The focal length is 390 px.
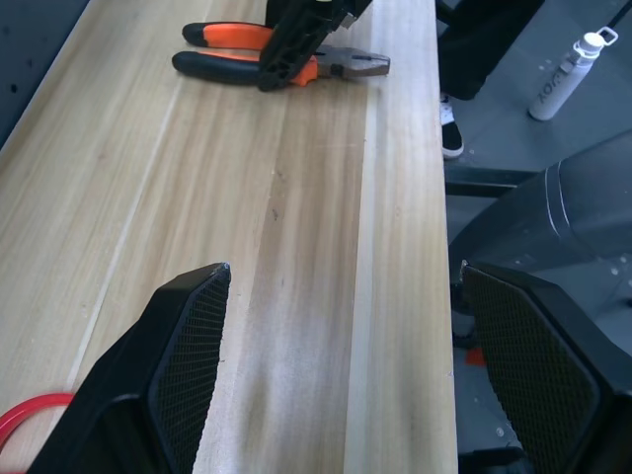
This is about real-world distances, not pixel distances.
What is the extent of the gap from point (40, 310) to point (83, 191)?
0.253 ft

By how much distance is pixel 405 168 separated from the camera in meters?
0.262

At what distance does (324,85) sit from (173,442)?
270 mm

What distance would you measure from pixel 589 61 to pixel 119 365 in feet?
4.647

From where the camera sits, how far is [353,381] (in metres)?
0.201

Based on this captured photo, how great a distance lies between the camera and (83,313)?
21.2 centimetres

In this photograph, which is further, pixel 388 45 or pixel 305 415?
pixel 388 45

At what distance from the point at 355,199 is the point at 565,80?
4.050 ft

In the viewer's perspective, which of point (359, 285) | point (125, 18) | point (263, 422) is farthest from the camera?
point (125, 18)

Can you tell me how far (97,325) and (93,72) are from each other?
0.193 meters

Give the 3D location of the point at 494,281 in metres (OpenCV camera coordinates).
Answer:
(0.040, 0.010, 0.088)

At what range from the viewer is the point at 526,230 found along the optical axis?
417 mm

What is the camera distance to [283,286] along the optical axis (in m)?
0.222

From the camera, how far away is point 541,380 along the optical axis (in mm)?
69

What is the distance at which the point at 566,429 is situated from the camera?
63 millimetres

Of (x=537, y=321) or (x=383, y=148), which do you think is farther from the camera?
(x=383, y=148)

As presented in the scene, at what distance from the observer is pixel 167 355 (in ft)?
0.208

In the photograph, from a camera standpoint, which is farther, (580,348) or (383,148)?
(383,148)

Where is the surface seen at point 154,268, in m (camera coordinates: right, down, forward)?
(-0.093, 0.017, 0.224)

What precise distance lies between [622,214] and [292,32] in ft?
1.047

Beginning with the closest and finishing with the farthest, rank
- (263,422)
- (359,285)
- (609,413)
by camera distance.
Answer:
(609,413), (263,422), (359,285)

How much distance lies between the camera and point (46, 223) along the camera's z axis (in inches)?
9.18

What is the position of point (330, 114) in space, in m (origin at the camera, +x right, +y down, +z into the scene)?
(0.010, -0.089, 0.277)
